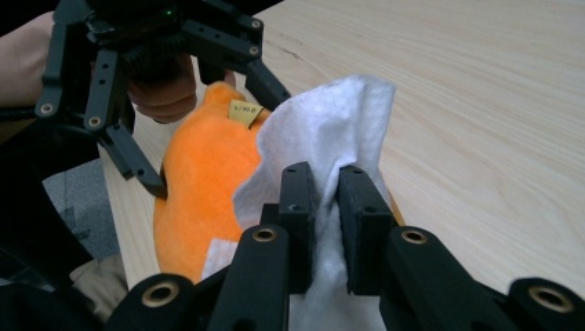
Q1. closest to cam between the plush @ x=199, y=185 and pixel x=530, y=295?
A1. Pixel x=530, y=295

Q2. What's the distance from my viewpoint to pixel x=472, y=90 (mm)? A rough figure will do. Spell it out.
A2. Two hundred seventy millimetres

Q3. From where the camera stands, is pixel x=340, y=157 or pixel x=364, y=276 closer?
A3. Pixel x=364, y=276

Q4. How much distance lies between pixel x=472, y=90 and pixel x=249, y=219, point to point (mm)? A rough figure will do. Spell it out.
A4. Two hundred fifty-seven millimetres

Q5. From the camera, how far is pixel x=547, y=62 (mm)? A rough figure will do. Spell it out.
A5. Two hundred seventy millimetres

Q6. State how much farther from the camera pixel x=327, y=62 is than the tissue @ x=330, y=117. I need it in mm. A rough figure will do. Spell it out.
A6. Two hundred sixty-two millimetres

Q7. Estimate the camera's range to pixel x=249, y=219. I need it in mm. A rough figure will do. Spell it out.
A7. One hundred seven millimetres

